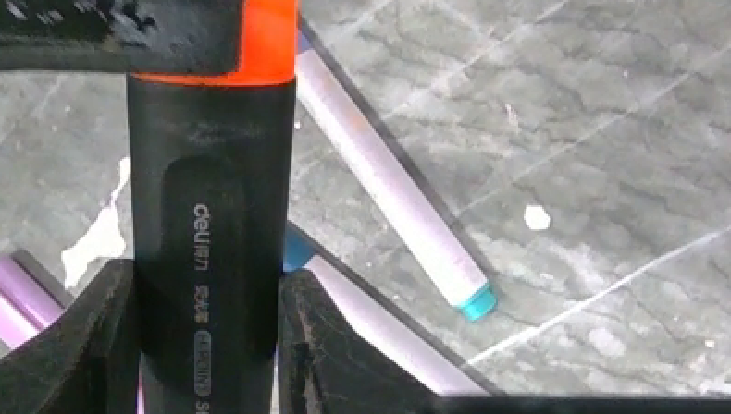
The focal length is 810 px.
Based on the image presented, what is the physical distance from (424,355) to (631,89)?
0.317 feet

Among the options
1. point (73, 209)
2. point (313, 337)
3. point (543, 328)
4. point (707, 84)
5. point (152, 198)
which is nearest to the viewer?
point (313, 337)

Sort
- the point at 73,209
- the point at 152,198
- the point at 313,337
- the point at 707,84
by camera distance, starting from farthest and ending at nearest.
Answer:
1. the point at 73,209
2. the point at 707,84
3. the point at 152,198
4. the point at 313,337

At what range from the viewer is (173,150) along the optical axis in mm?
125

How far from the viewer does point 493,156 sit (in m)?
0.237

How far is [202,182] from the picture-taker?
0.419 feet

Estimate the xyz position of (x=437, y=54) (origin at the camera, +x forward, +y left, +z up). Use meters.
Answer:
(0.236, -0.020, 0.044)

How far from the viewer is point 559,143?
0.232 m

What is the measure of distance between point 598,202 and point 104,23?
0.161m

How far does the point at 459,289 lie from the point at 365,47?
0.250ft

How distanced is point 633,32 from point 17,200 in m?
0.214

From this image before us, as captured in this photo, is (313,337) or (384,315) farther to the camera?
(384,315)

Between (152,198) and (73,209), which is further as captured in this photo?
(73,209)

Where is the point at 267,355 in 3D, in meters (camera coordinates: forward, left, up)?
(0.144, 0.018, -0.027)

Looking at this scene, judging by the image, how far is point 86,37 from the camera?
0.351ft

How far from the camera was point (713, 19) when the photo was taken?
216 millimetres

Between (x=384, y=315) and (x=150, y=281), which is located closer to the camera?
(x=150, y=281)

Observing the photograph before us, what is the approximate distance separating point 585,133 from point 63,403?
179 millimetres

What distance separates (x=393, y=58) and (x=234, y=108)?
4.81 inches

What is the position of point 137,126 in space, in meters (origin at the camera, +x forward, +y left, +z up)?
(0.125, 0.037, 0.013)

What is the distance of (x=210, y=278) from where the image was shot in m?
0.134

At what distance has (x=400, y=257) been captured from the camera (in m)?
0.250

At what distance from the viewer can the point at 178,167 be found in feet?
0.414
